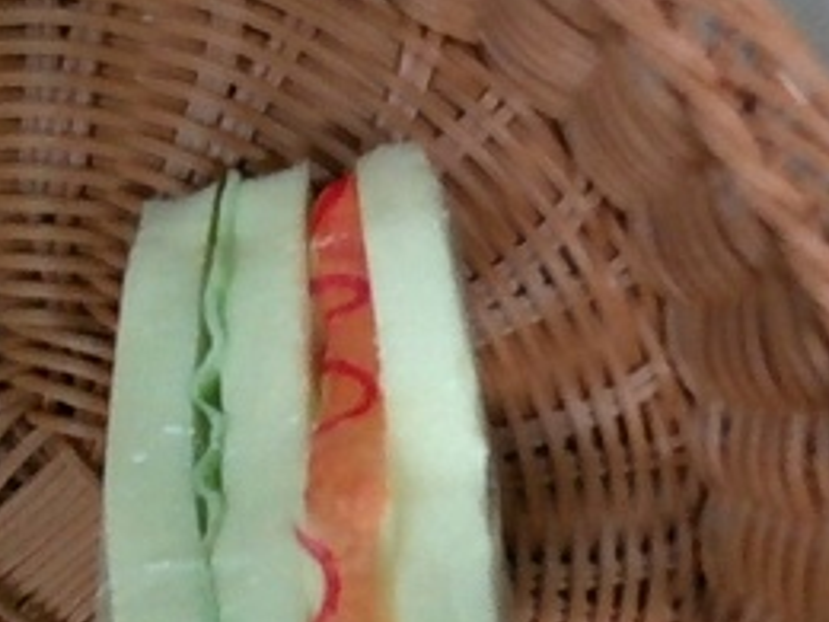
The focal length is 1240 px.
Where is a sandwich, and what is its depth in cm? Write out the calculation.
Position in the image: (301, 585)
Endpoints: (103, 582), (499, 570)
Apparent span = sqrt((499 - 103)**2 + (582 - 570)**2) = 396 px
True span ~ 5.0 cm
Distance = focal length * true span / apparent span = 1240 * 5.0 / 396 = 15.7 cm
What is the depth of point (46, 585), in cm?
21.0
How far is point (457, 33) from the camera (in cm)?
18.4
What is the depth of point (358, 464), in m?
0.156
